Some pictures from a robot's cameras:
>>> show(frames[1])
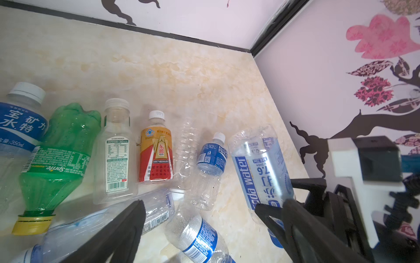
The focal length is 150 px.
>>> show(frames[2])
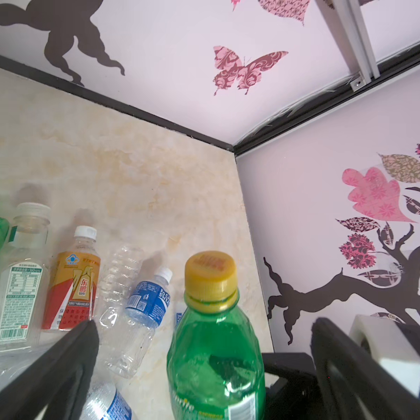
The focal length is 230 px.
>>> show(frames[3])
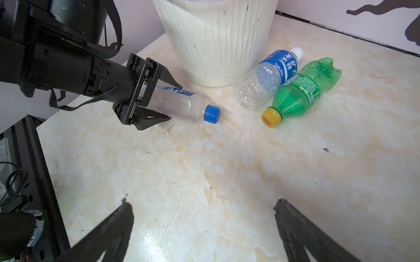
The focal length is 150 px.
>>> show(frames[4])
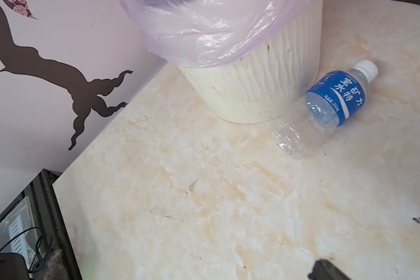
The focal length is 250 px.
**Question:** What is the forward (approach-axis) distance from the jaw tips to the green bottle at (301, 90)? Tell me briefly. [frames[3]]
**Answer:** 18 centimetres.

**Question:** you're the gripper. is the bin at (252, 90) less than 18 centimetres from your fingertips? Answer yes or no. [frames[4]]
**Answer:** no

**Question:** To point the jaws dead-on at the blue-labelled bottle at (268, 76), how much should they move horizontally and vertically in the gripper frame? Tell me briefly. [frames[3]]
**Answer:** Jog 12 centimetres right and 4 centimetres up.

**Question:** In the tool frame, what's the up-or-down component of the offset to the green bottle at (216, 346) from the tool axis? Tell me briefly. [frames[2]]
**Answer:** Just 4 centimetres down.

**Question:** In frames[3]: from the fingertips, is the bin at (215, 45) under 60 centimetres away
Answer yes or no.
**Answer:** yes

